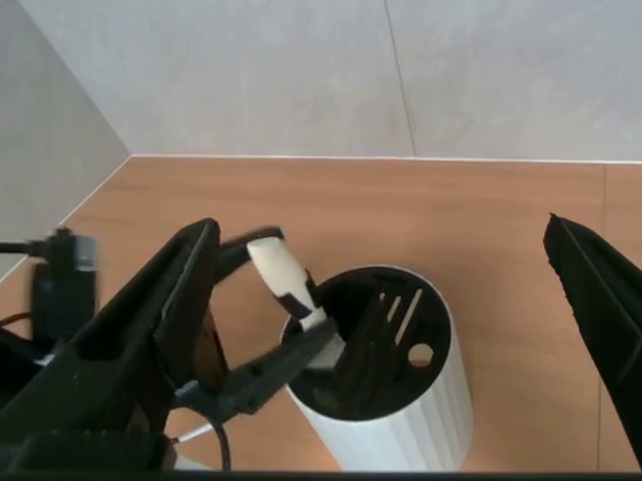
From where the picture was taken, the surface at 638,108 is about 56.4 centimeters away.
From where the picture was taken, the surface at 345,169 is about 86.0 centimeters away.
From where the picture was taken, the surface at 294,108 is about 82.5 centimeters away.
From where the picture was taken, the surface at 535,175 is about 69.0 centimeters away.
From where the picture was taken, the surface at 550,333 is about 51.4 centimeters away.
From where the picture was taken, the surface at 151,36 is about 83.2 centimeters away.
